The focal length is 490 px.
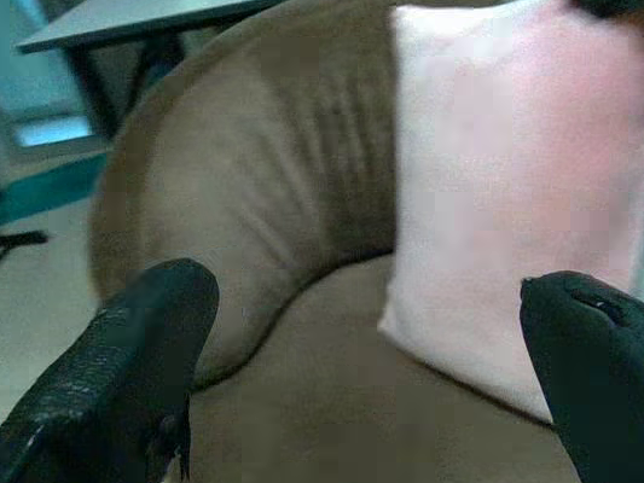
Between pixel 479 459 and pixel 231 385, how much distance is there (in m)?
0.31

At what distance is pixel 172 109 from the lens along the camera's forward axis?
0.61 meters

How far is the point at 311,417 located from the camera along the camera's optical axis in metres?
0.56

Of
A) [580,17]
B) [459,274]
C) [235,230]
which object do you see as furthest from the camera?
[235,230]

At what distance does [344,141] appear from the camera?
679mm

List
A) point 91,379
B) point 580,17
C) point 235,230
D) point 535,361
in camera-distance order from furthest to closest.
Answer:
point 235,230 → point 580,17 → point 535,361 → point 91,379

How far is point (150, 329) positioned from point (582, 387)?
6.8 centimetres

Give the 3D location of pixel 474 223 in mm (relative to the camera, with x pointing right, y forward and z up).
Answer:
(142, 458, 16)

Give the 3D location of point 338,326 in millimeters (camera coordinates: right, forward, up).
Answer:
(24, 659, -114)

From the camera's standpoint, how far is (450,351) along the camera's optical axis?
20.13 inches

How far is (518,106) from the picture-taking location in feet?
1.33

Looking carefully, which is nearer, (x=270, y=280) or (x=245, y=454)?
(x=245, y=454)

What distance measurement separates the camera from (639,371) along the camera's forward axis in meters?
0.07

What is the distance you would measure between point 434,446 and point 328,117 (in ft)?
1.40

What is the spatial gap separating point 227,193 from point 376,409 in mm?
313

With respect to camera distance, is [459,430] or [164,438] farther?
[459,430]

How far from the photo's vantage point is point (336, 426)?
21.25 inches

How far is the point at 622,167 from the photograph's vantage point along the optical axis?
38.5 centimetres

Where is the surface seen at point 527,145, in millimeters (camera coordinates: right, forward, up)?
(172, 409, 80)

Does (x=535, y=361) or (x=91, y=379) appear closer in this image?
(x=91, y=379)

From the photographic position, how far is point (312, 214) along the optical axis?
2.312 feet

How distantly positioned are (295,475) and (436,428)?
157mm

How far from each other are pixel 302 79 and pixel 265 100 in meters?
0.06
